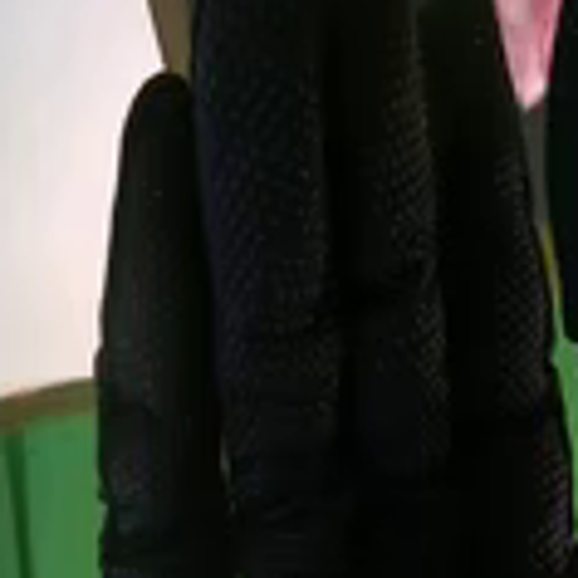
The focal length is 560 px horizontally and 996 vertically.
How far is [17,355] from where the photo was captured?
340 millimetres

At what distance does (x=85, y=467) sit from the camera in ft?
4.172

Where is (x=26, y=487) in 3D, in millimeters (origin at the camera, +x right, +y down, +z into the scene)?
(-556, 245, 1282)

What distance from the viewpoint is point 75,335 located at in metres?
0.336

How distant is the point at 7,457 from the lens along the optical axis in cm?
129.2

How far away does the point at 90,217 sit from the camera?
250 mm

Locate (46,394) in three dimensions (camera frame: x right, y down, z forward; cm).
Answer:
(-15.8, 4.1, 39.5)

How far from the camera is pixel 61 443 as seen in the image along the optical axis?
1.287 meters

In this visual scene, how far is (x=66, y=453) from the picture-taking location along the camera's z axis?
128.2 cm

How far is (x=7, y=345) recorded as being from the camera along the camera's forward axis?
0.328 m

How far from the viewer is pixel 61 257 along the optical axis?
0.270 metres
